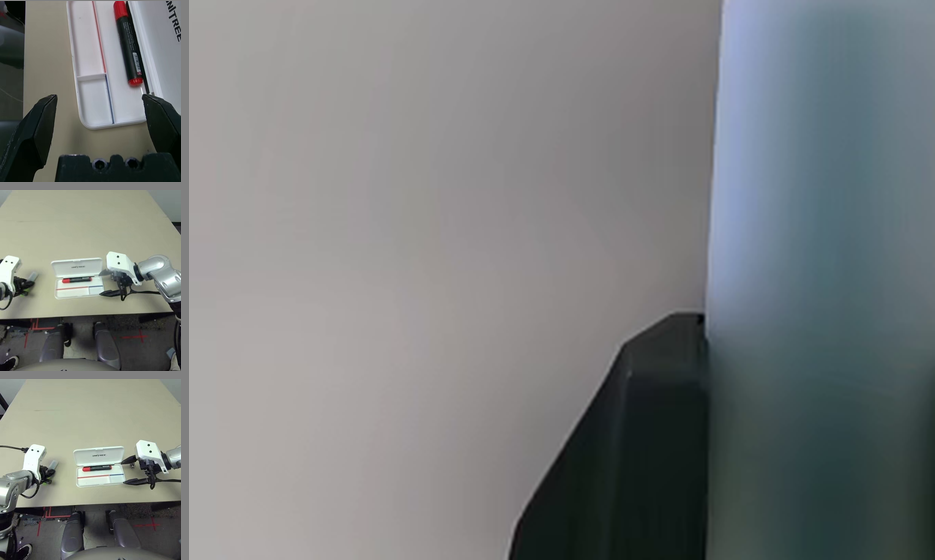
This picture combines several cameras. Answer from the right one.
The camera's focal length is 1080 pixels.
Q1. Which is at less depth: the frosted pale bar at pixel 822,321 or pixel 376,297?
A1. The frosted pale bar at pixel 822,321.

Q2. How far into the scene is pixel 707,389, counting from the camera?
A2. 0.099 meters.

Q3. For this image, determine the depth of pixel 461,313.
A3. 0.135 meters.

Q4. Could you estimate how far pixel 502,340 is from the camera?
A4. 0.133 meters.

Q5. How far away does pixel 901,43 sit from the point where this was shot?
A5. 0.113 meters.

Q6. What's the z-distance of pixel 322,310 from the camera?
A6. 0.139 meters.

